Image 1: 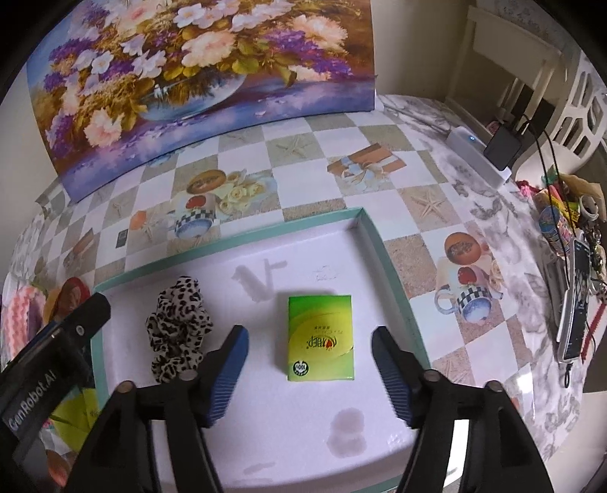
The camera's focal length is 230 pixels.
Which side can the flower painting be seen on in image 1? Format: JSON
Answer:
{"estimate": "left"}
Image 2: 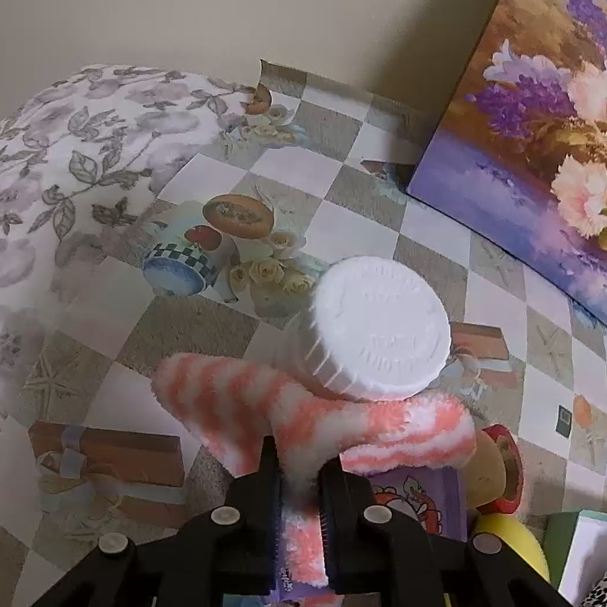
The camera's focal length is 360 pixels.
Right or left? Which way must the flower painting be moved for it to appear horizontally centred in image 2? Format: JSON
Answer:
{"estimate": "left"}
